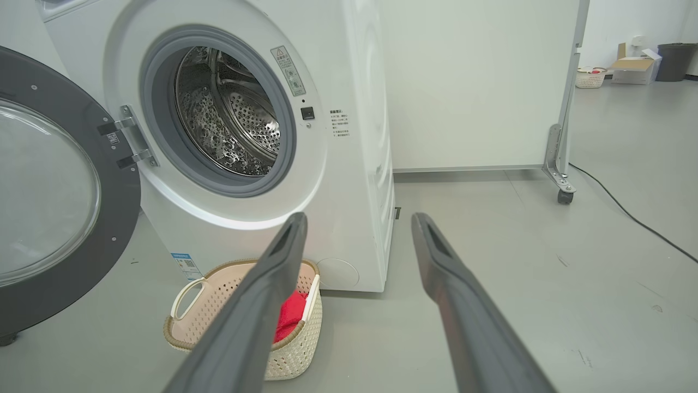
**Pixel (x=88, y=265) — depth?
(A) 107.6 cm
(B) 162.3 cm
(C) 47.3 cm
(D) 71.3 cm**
C

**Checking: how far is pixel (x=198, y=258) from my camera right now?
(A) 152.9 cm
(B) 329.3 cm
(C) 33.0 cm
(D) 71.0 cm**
D

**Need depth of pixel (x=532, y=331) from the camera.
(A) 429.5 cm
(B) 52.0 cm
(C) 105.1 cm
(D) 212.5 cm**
B

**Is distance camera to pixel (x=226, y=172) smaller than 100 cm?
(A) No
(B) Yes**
B

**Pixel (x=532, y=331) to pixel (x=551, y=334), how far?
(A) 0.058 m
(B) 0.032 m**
B

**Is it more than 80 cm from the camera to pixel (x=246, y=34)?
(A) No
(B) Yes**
A

